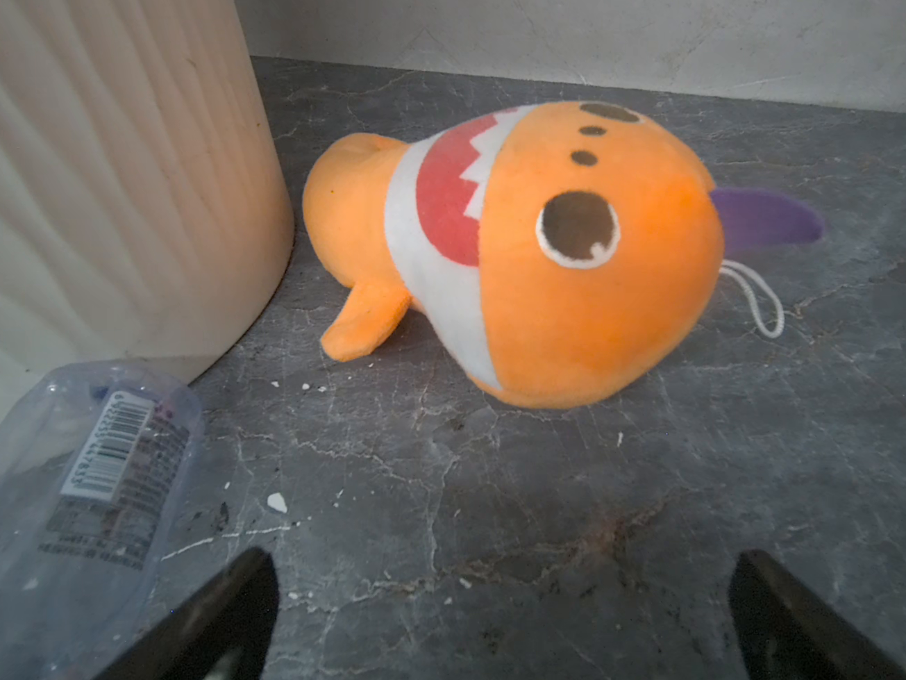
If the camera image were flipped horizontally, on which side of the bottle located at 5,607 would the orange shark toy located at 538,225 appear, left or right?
left
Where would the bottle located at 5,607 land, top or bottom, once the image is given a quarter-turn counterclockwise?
bottom
